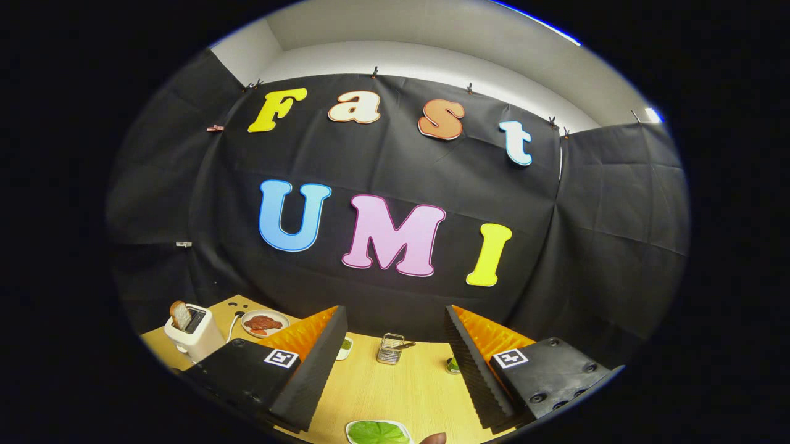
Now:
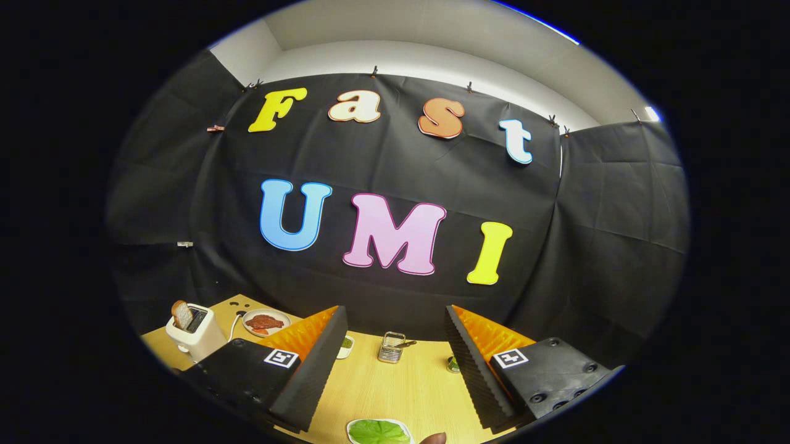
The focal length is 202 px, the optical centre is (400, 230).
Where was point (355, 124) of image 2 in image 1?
[355, 125]
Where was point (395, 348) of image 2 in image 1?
[394, 350]
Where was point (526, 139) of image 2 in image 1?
[525, 141]
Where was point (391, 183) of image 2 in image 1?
[391, 184]
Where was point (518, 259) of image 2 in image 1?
[517, 260]
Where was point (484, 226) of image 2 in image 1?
[483, 227]
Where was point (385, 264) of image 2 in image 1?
[384, 265]
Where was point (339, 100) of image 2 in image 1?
[339, 100]
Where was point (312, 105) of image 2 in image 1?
[312, 106]
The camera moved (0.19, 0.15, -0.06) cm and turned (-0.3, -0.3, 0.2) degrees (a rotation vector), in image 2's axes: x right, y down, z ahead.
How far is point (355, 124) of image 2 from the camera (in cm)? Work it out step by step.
Same point in image 1: (355, 125)
Lens distortion: too large to triangulate
Depth ≈ 71.9 cm
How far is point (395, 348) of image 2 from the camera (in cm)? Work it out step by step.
Same point in image 1: (394, 350)
Lens distortion: too large to triangulate
Depth ≈ 56.1 cm
